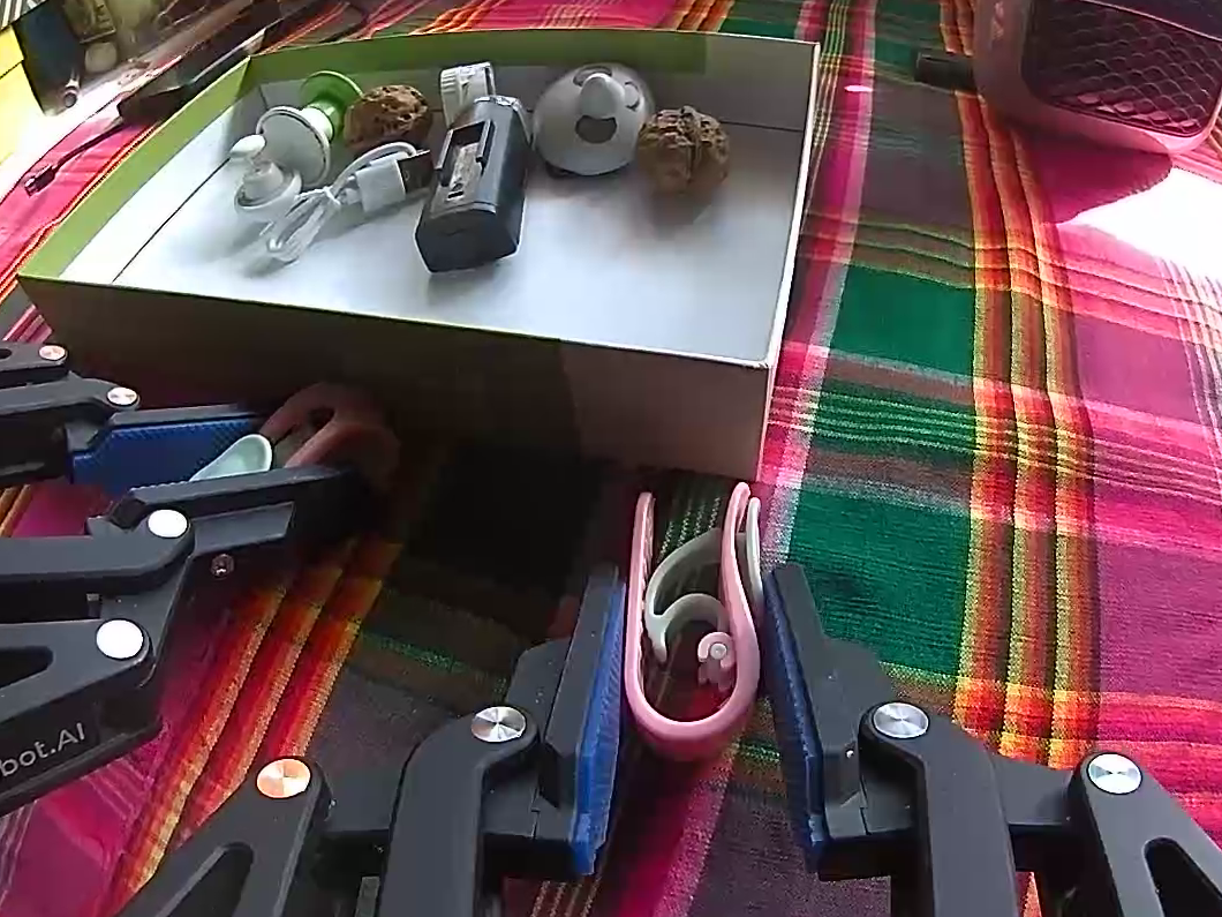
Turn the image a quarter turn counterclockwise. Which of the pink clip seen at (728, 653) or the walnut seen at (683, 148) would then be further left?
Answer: The walnut.
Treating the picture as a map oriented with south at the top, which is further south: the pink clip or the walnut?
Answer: The walnut.
